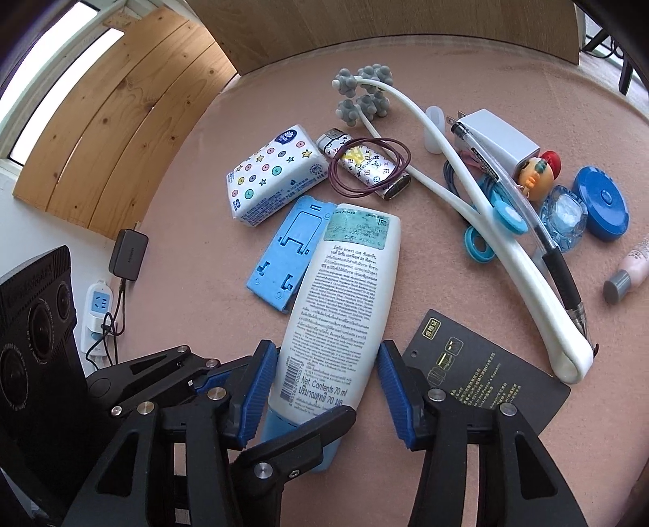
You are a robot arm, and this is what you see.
(1) Find the distance between the spot at pixel <131, 313> and the camera. Report lengths in cm. Don't use digits.
Solution: twenty-six centimetres
(2) Let me know the depth of the white massage roller located at <519, 260>. Report lengths in cm. Don't use digits.
Solution: nine centimetres
(3) From the camera, how far is the black card located at <482, 377>? Report lengths in cm. Don't use digits.
Solution: ten centimetres
(4) distance camera the white lotion tube located at <344, 284>
Report lengths in cm. Don't use digits.
Solution: eleven centimetres
(5) Between the spot at pixel <179, 400> and the black card located at <482, 377>, what's the distance? Report lengths in cm. Don't use digits.
Solution: fifteen centimetres
(6) Can you tell how far the spot at pixel <514, 189> is from the camera? Report lengths in cm. Don't use digits.
Solution: nine centimetres
